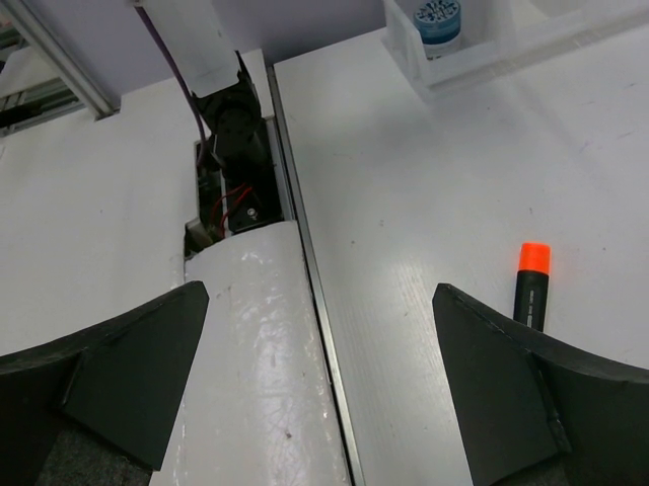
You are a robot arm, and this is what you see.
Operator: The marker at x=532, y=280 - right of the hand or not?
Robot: yep
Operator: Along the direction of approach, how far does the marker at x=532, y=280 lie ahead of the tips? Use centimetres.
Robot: 12.7
